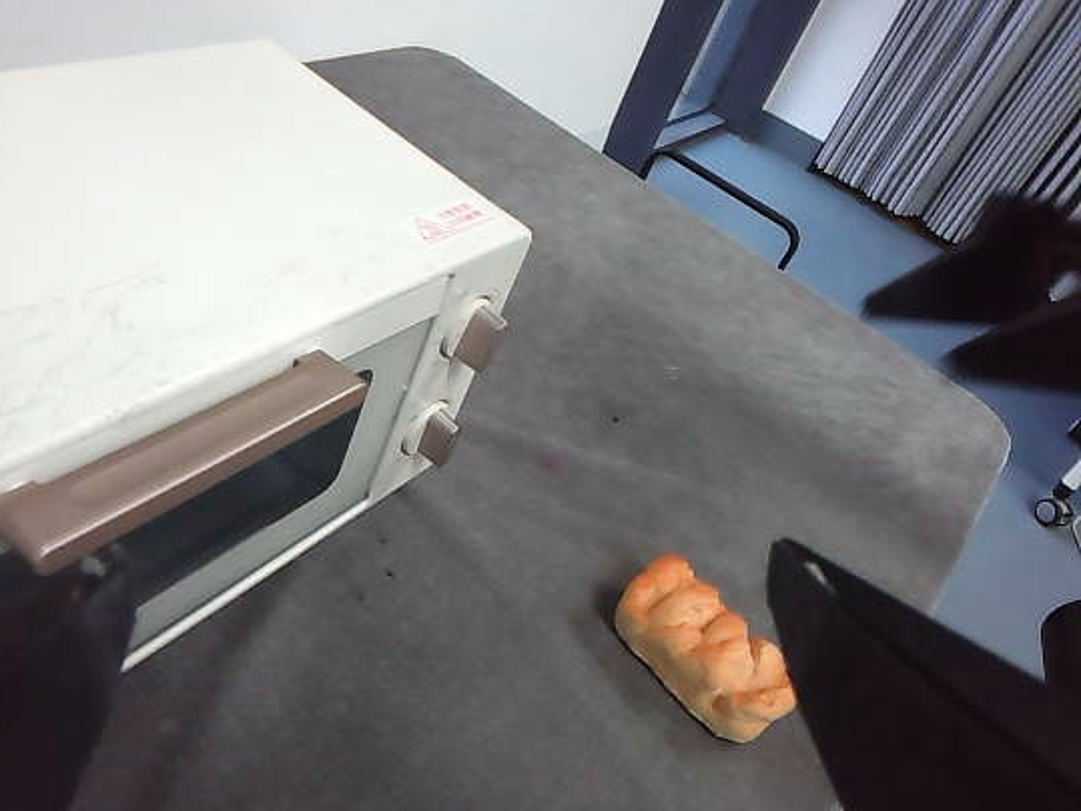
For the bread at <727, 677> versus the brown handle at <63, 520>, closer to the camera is the brown handle.
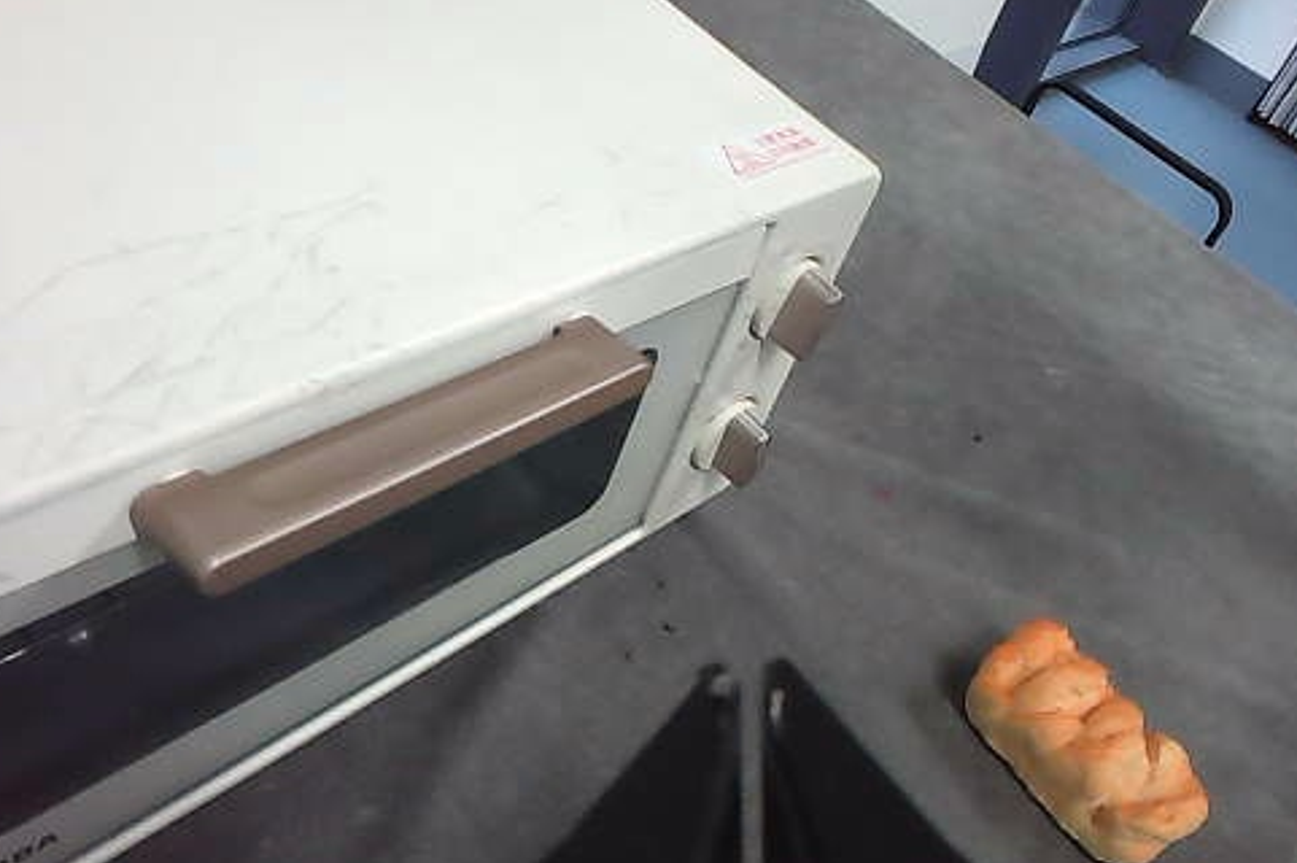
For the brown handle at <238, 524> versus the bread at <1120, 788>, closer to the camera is the brown handle.
